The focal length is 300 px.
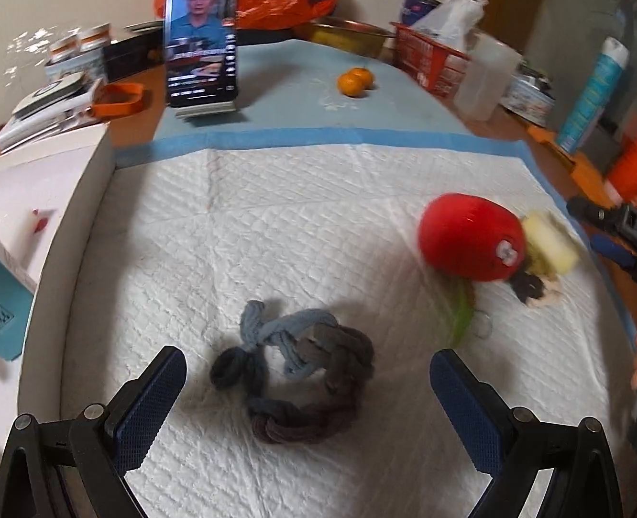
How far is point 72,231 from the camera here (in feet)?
0.412

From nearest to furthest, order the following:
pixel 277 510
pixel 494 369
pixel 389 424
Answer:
pixel 277 510 → pixel 389 424 → pixel 494 369

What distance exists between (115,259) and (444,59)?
51.5cm

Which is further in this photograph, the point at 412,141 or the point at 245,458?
the point at 412,141

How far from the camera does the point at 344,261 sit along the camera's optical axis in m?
0.177

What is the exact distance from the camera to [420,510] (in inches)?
3.82

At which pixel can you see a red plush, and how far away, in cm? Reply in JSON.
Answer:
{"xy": [472, 238], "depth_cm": 13.4}

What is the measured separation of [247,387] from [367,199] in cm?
15.4

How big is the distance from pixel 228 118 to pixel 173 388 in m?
0.255

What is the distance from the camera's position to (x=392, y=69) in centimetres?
46.2

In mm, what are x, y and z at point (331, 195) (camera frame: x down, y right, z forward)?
(-46, 9, 211)

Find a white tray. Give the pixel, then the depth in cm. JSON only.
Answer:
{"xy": [86, 207], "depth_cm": 14.4}

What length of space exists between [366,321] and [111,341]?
13.8cm

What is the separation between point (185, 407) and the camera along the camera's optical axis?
112mm

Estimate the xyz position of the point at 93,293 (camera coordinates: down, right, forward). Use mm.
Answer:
(18, -129, 133)

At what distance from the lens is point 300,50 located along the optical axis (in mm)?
388

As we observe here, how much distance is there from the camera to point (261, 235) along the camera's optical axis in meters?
0.178

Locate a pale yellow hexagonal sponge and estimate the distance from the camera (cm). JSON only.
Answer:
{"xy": [550, 241], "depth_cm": 18.4}

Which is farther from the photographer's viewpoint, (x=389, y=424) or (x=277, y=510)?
(x=389, y=424)

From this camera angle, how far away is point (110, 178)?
18.7cm

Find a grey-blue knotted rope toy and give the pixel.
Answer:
(297, 379)

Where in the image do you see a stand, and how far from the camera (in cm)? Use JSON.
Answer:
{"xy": [205, 109], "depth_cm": 24.6}
